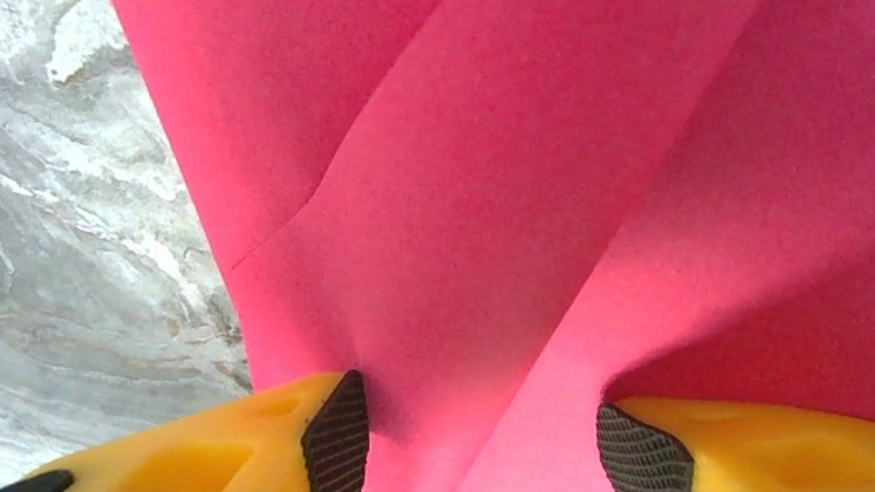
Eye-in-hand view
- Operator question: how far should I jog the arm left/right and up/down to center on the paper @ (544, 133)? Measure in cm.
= right: 0.4 and up: 4.5
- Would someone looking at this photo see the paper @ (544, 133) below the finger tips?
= no
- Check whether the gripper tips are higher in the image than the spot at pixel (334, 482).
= yes
